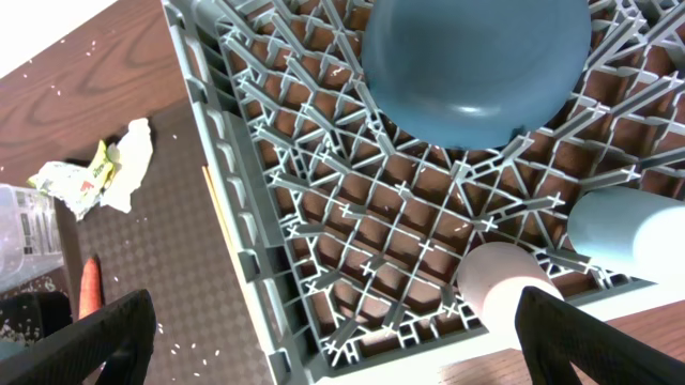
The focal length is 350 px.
If every pixel's x is replaced by image width minus x, does the pink cup at [498, 268] then sit to the left or right of the light blue cup at [626, 222]?
right
After rotating the frame by 180°, which direction from the pink cup at [498, 268], right or left, would you look to find the light blue cup at [626, 222]?
left
